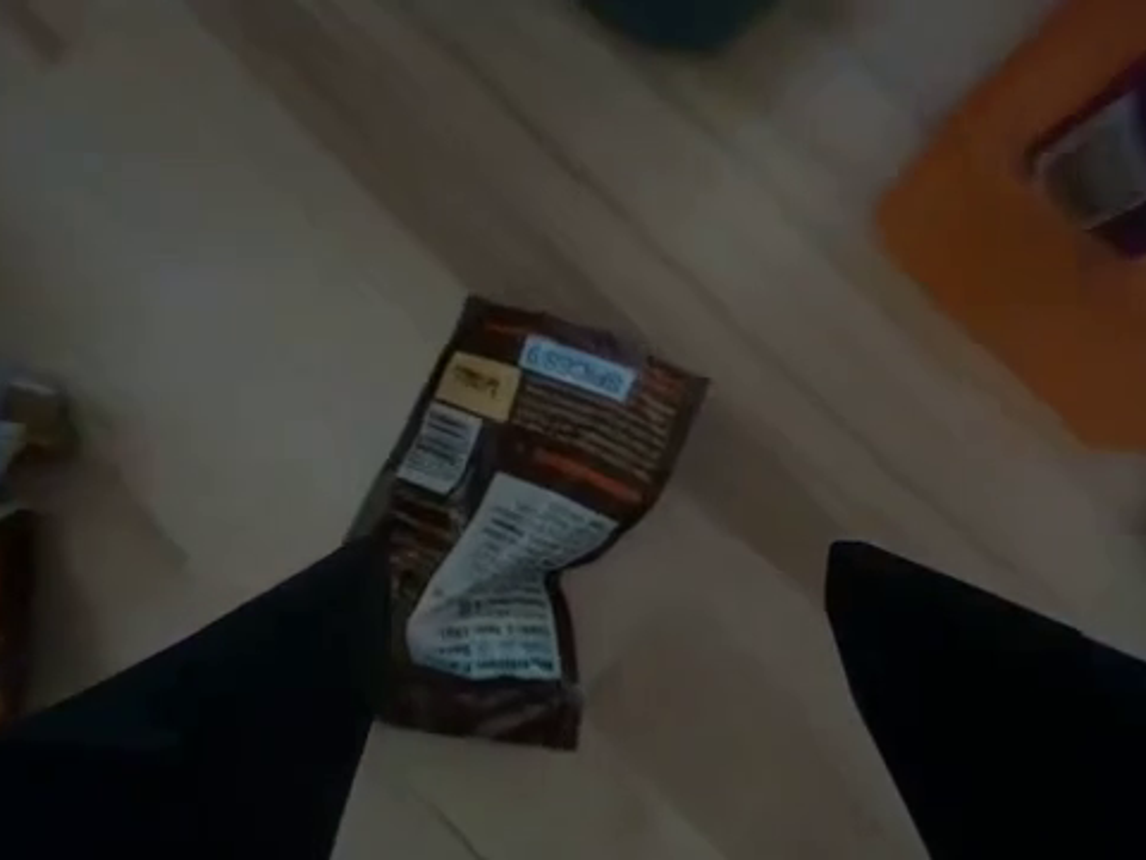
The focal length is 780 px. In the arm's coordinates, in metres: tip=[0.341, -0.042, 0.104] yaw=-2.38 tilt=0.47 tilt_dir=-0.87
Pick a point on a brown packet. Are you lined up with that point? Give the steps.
Brown packet: at (504, 526)
Where the gripper would land: (576, 546)
Offset right in the image: about -0.019 m
Offset up in the image: about 0.005 m
Image right, in the arm's axes = (cos(yaw), sin(yaw)) = (cos(-2.38), sin(-2.38)) = (-0.724, -0.690)
Image up, in the arm's axes = (-sin(yaw), cos(yaw)) = (0.690, -0.724)
Move = offset right * image right + offset up * image up = -0.019 * (-0.724, -0.690) + 0.005 * (0.690, -0.724) = (0.017, 0.009) m
Target = tip + move = (0.341, -0.042) + (0.017, 0.009) = (0.358, -0.033) m
Distance to move = sqrt(0.017^2 + 0.009^2) = 0.019 m
Lined up (within 0.02 m)? 0.019 < 0.02, so yes
